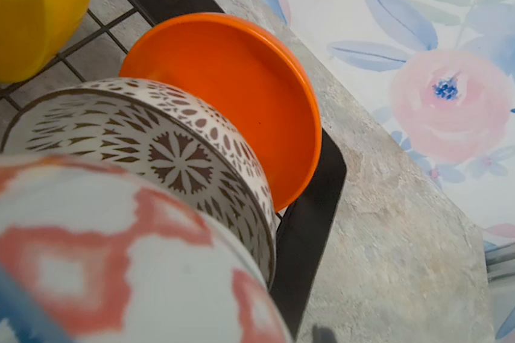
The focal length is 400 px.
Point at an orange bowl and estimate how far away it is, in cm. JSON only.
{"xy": [211, 53], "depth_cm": 20.8}
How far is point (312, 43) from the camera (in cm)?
44.0
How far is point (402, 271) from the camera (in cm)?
38.3
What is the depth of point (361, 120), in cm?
45.0
